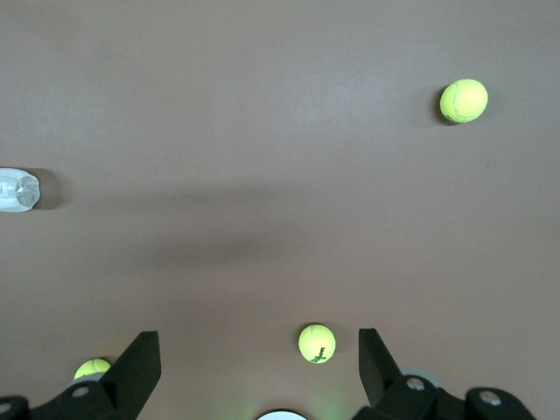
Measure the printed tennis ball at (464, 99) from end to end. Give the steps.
Real size ≈ 6.5 cm
Edges: (464, 79), (464, 122)
Size in pixels = 122 - 79 = 43 px
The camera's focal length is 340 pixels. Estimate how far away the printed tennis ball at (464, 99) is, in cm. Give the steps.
Distance = focal length × real size / size in pixels = 340 × 6.5 / 43 = 51.4 cm
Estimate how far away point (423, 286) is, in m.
0.636
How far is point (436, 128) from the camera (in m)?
0.574
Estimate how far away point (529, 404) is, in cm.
68.3
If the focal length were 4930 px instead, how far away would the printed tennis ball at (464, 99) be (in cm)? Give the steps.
Distance = focal length × real size / size in pixels = 4930 × 6.5 / 43 = 745.2 cm
